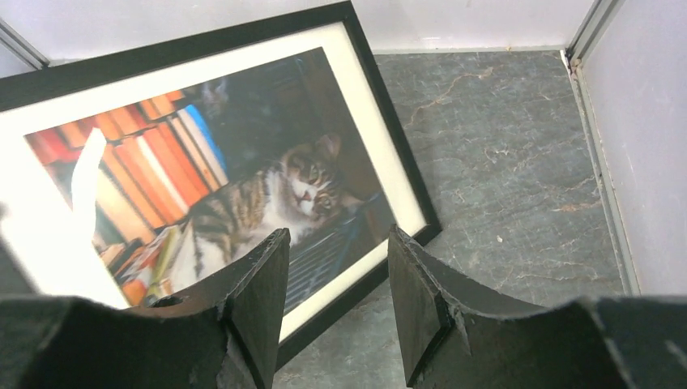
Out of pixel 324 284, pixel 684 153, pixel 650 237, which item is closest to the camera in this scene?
pixel 324 284

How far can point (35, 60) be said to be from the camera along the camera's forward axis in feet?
2.704

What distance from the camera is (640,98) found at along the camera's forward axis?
494 millimetres

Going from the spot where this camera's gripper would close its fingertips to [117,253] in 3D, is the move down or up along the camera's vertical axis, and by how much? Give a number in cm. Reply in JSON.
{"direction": "down", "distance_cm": 2.9}

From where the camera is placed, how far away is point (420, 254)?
0.109 metres

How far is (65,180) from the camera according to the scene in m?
0.265

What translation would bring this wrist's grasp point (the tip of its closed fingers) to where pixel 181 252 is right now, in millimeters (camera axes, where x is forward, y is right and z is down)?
(152, -138, 32)

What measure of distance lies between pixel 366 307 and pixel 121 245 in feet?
1.032

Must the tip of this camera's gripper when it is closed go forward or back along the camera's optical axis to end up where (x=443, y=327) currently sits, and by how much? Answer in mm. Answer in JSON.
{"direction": "back", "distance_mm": 82}

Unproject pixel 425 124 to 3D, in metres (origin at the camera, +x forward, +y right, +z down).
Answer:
(0.604, 0.145, -0.123)

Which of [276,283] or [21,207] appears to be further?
[21,207]

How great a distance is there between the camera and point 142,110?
0.296 meters

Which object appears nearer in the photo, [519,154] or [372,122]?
[372,122]

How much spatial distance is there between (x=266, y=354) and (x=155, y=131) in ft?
0.864

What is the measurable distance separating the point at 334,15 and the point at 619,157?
1.558 feet

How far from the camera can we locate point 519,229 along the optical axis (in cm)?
50.3

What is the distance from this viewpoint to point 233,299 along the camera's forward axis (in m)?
0.075

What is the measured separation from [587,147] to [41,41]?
3.717 ft

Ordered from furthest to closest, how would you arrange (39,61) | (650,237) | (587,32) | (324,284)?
(39,61)
(587,32)
(650,237)
(324,284)

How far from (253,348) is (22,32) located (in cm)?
105.5

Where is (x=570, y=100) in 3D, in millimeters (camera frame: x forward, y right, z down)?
(590, 389, -163)

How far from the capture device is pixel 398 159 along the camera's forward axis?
44.3cm

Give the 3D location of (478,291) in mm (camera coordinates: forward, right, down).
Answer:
(81, 32, 22)

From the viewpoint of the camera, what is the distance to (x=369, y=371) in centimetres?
44.7

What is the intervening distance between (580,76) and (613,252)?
332mm

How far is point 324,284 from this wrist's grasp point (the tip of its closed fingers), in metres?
0.236

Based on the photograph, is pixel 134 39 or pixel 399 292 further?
pixel 134 39
